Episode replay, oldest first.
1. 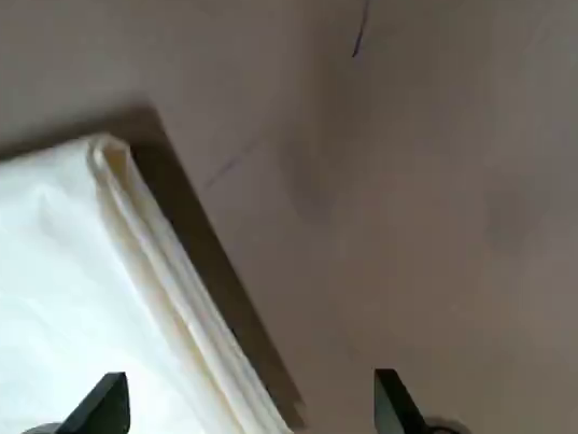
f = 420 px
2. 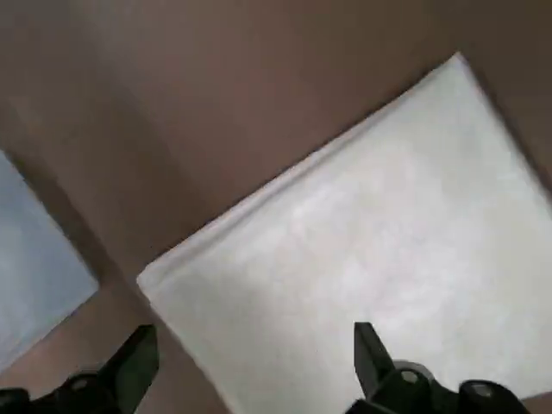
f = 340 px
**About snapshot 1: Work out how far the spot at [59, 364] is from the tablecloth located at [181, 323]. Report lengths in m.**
roughly 0.142 meters

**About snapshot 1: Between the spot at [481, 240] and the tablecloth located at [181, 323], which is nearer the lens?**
the spot at [481, 240]

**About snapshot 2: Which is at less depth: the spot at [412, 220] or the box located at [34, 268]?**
the spot at [412, 220]

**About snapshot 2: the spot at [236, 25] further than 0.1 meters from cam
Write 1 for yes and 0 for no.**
1

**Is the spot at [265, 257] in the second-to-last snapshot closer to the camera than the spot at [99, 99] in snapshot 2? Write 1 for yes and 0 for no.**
1

